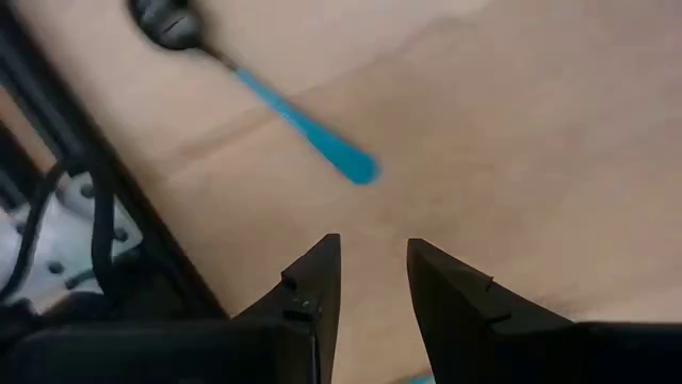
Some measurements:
Q1. How far away from the viewer does point <498, 184> sit? Measure in centimeters.
A1. 20.1 centimetres

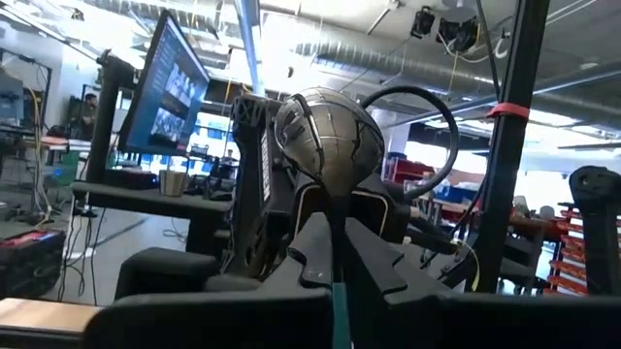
Q2. How far away from the viewer does point <76, 24> sit? Measure in centimeters.
A2. 407.1 centimetres

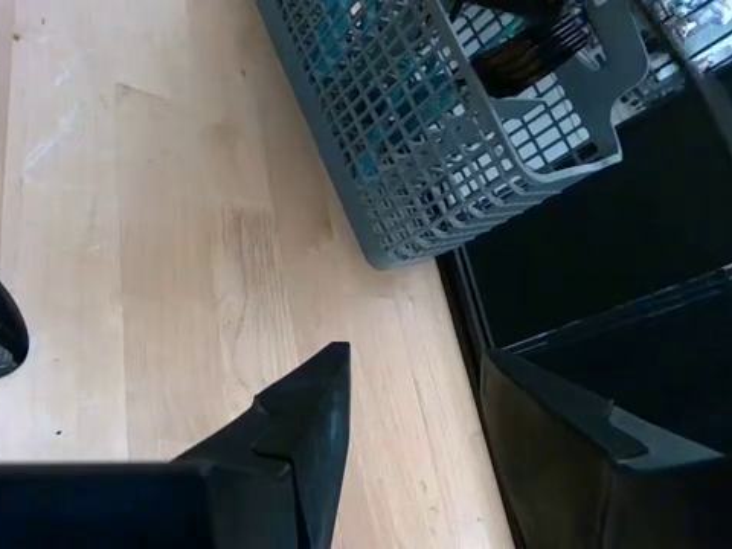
Q3. How far away from the viewer does point <439, 520> sit? Measure in centimeters.
A3. 30.5 centimetres

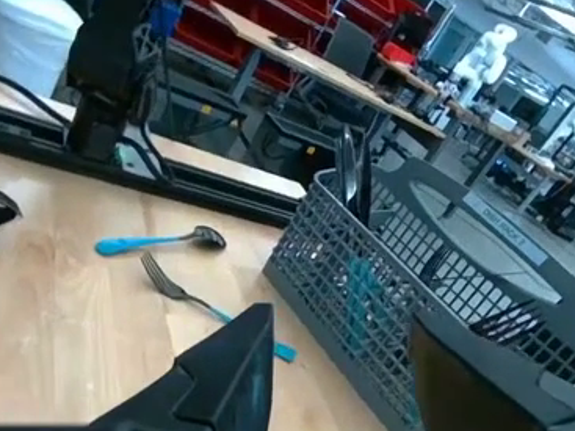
Q4. How far away from the viewer does point <159, 373> sit? Measure in centimeters.
A4. 38.7 centimetres

